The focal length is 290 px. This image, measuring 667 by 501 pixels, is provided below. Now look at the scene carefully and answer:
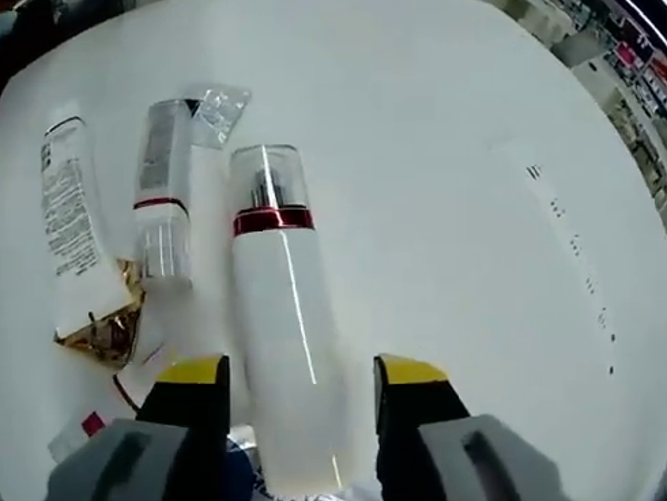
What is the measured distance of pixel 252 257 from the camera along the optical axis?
11.5 centimetres

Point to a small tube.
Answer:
(157, 198)

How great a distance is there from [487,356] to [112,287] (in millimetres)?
221

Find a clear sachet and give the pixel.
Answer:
[219,109]

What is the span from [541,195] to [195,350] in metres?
0.291

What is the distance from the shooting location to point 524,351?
157 millimetres

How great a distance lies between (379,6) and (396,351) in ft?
1.419

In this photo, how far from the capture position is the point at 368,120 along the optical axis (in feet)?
0.654

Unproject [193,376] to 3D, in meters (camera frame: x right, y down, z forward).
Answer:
(-0.045, 0.043, 0.080)

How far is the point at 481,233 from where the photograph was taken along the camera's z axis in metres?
0.181

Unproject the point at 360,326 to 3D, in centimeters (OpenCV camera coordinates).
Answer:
(1.4, 4.0, 14.7)

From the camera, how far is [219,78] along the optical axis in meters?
0.194

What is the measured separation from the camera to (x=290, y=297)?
0.113m

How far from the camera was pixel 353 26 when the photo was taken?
0.257m

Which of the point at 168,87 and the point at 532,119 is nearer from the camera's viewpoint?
the point at 168,87

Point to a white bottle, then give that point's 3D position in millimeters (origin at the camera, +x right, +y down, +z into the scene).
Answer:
(286, 327), at (-18, 31, 110)

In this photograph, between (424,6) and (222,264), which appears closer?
(222,264)

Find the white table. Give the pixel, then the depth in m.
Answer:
(458, 82), 0.247 m

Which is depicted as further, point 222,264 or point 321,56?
point 321,56

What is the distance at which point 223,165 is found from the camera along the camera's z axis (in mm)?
166

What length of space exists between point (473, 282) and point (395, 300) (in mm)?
57
